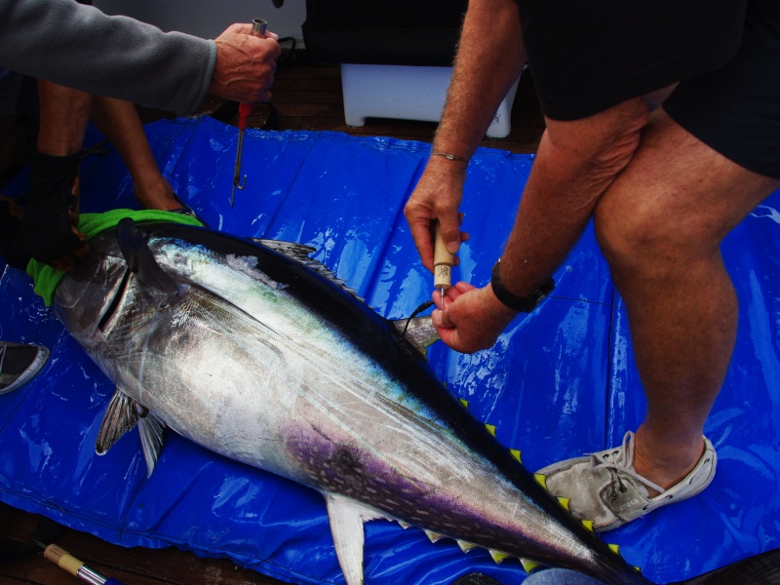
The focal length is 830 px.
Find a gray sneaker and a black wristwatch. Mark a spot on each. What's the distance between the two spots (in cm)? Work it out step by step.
Gray sneaker: at (620, 486), depth ≈ 117.5 cm
Black wristwatch: at (514, 298), depth ≈ 106.6 cm
Difference in the image plane ≈ 31.4 cm
Depth difference = 117.5 − 106.6 = 10.9 cm
Straight-line distance = √(difference in the image plane² + depth difference²) = √(31.4² + 10.9²) = 33.2 cm
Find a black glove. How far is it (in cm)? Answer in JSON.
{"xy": [54, 211], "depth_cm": 139.9}
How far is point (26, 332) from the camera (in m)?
1.564
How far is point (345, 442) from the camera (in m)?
1.173
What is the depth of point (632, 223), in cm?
94.7
